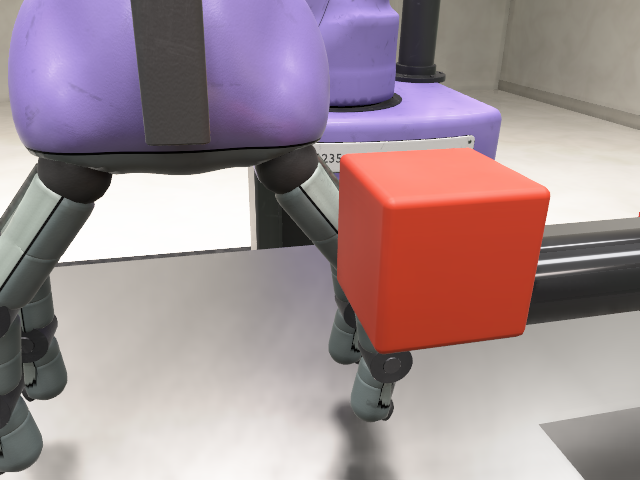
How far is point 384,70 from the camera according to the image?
60.5 centimetres

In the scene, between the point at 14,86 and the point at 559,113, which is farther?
the point at 559,113

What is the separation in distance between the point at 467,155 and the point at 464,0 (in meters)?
7.039

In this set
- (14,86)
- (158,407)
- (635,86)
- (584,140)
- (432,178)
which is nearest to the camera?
(432,178)

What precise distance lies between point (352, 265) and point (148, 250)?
2386 millimetres

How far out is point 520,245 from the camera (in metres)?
0.109

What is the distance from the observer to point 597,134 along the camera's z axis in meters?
4.588

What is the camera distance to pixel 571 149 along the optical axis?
410.8 cm

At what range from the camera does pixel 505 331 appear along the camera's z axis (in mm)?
118

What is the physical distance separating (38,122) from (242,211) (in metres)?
2.724

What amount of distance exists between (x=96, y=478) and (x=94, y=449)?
16 mm

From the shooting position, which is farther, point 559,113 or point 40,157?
point 559,113

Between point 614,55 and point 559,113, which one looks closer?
point 614,55

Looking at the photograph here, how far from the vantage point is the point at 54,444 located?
218 millimetres

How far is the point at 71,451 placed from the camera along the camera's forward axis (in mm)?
214

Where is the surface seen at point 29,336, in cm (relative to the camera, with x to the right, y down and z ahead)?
(-10.7, 3.5, 19.9)

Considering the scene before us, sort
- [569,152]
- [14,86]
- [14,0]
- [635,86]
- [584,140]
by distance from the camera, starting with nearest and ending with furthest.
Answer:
[14,86] < [569,152] < [584,140] < [635,86] < [14,0]

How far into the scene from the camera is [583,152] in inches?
158.62

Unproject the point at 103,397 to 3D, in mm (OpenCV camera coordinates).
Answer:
(-97, 71, 244)

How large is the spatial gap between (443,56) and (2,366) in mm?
6991

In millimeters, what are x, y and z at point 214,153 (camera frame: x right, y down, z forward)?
(-28, -23, 146)

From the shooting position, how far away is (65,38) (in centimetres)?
13.5
